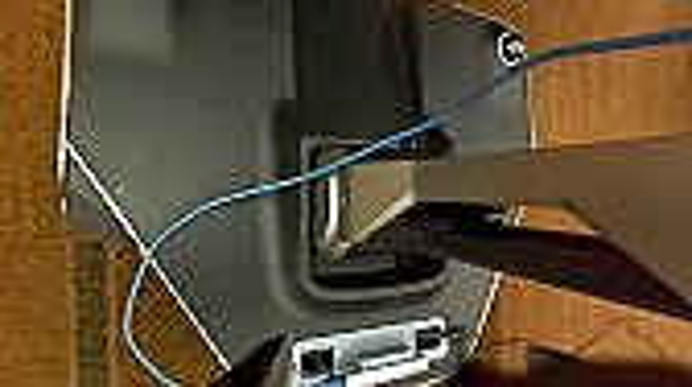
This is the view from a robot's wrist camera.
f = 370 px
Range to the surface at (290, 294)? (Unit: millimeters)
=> 434 mm
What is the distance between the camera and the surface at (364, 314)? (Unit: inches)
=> 18.7 in
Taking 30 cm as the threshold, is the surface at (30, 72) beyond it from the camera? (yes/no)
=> yes
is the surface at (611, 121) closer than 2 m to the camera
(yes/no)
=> yes
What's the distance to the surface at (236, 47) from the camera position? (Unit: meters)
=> 0.416 m
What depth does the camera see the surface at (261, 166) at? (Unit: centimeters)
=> 40.6 cm
